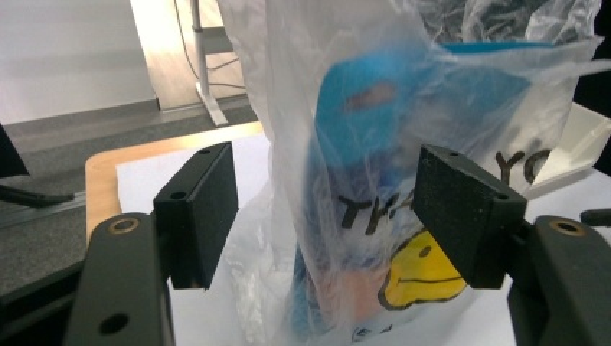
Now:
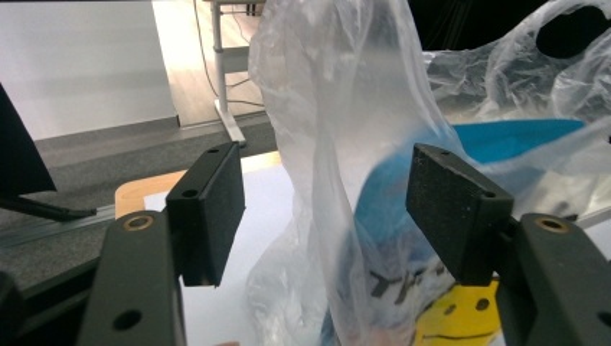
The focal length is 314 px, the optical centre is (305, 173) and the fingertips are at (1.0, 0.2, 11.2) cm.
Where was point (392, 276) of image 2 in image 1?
[361, 199]
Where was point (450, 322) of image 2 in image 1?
[425, 264]
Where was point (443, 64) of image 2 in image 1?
[420, 12]
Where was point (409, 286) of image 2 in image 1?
[380, 214]
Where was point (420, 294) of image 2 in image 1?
[393, 230]
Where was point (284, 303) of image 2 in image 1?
[260, 258]
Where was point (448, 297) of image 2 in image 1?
[423, 238]
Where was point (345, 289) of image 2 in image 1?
[314, 221]
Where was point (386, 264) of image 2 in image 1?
[354, 183]
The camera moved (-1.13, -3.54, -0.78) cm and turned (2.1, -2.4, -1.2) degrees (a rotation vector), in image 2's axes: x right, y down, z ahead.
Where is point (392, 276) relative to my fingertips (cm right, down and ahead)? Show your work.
Same point in image 1: (361, 199)
Lens distortion: small
With the camera's turn undone = (361, 199) rotated by (-2.1, 2.4, 1.2) degrees = (374, 212)
Parallax in y = 212 - 276 = -64 px
Pixels from centre = 212 - 173 = 39 px
Depth = (focal length × move down - pixels from centre × move ahead) / parallax = (314 × (-3.54) - 39 × (-0.78)) / (-64) = (-1111.56 - (-30.42)) / (-64) = -1081.14 / (-64) = 16.9 cm
Right of the camera = (x - centre x) × depth / focal length = (392 - 305) × 16.9 / 314 = 4.7 cm
Down from the camera = (y - centre y) × depth / focal length = (276 - 173) × 16.9 / 314 = 5.5 cm
Offset = (right, down, depth) - fingertips = (4.7, 5.5, 16.9) - (1.0, 0.2, 11.2) = (3.7, 5.3, 5.7) cm
Would closing now pinch that exact spot? no
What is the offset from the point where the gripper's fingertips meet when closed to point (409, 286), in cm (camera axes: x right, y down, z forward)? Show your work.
Same point in image 1: (380, 214)
Lens distortion: small
With the camera's turn undone = (380, 214) rotated by (-2.1, 2.4, 1.2) degrees = (394, 228)
Parallax in y = 228 - 286 = -58 px
Pixels from centre = 228 - 173 = 55 px
Depth = (focal length × move down - pixels from centre × move ahead) / parallax = (314 × (-3.54) - 55 × (-0.78)) / (-58) = (-1111.56 - (-42.9)) / (-58) = -1068.66 / (-58) = 18.4 cm
Right of the camera = (x - centre x) × depth / focal length = (409 - 305) × 18.4 / 314 = 6.1 cm
Down from the camera = (y - centre y) × depth / focal length = (286 - 173) × 18.4 / 314 = 6.6 cm
Offset = (right, down, depth) - fingertips = (6.1, 6.6, 18.4) - (1.0, 0.2, 11.2) = (5.1, 6.4, 7.2) cm
Would closing now pinch that exact spot? no
